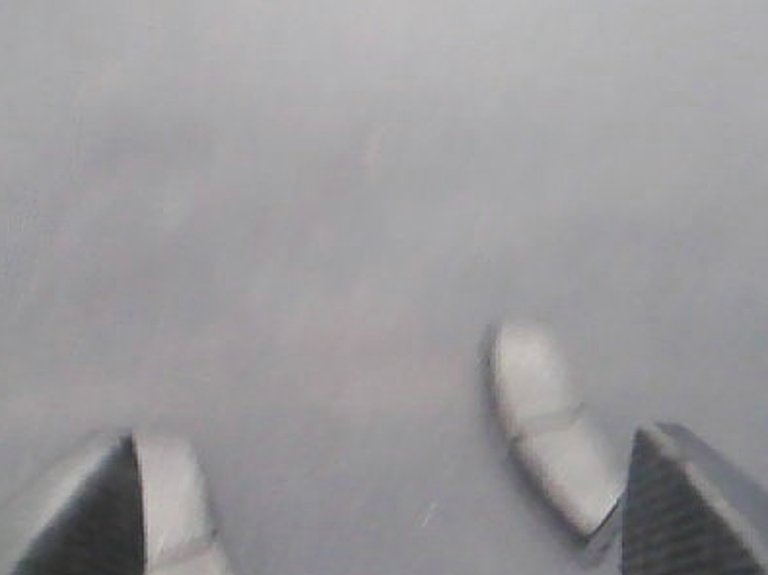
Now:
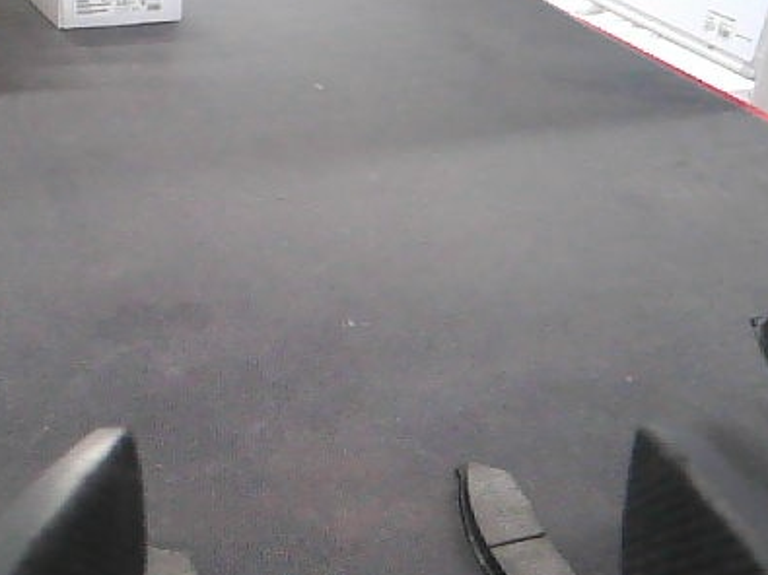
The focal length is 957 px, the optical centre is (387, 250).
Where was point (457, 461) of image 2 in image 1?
[490, 320]
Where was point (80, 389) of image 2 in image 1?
[70, 238]
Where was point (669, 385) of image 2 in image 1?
[739, 215]
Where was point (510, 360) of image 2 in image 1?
[555, 188]
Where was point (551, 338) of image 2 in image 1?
[605, 157]
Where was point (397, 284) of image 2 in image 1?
[429, 90]
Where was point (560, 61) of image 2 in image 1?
out of view
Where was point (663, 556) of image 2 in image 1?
on the gripper
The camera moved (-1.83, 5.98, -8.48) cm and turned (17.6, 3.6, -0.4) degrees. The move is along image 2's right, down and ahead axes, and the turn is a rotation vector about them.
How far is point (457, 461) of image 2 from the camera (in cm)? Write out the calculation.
Match in image 1: (490, 320)
Lens distortion: small
With the camera's turn undone = (490, 320) rotated by (-17.6, -3.6, 0.4) degrees = (433, 632)
Shift in y = 632 - 461 = 171 px
Pixels from centre = 632 - 250 = 382 px
Depth = (focal length · move down - pixels from centre · move ahead) / shift = (957 · 5.98 - 382 · (-8.48)) / 171 = (5722.86 - (-3239.36)) / 171 = 8962.22 / 171 = 52.4 cm
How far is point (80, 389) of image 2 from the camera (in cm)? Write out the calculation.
Match in image 1: (70, 238)
Lens distortion: small
With the camera's turn undone = (70, 238) rotated by (-17.6, -3.6, 0.4) degrees = (-16, 541)
Shift in y = 541 - 389 = 152 px
Pixels from centre = 541 - 250 = 291 px
Depth = (focal length · move down - pixels from centre · move ahead) / shift = (957 · 5.98 - 291 · (-8.48)) / 152 = (5722.86 - (-2467.68)) / 152 = 8190.54 / 152 = 53.9 cm
